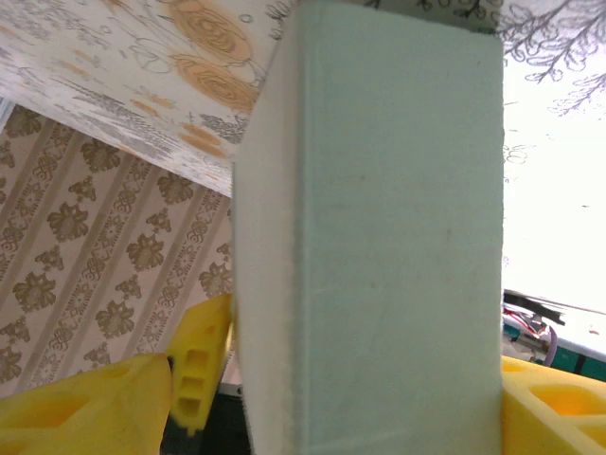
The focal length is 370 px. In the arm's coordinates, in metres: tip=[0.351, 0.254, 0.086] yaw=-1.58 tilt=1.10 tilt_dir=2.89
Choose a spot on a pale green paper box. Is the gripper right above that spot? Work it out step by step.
Pale green paper box: at (378, 237)
Spot straight below the gripper: (428, 101)
Error right in the image ≈ -0.002 m
Error up in the image ≈ 0.032 m (measured parallel to the ground, though from here the point appears below the landing spot)
Image right, in the arm's axes = (cos(yaw), sin(yaw)) = (cos(-1.58), sin(-1.58)) = (-0.009, -1.000)
Image up, in the arm's axes = (-sin(yaw), cos(yaw)) = (1.000, -0.009)
Move = error right × image right + error up × image up = -0.002 × (-0.009, -1.000) + 0.032 × (1.000, -0.009) = (0.032, 0.002) m
Goal = tip + move = (0.351, 0.254) + (0.032, 0.002) = (0.383, 0.256) m
Distance to move = √(0.032² + 0.002²) = 0.032 m
Lined up (within 0.02 m)? 0.032 ≥ 0.02, so no
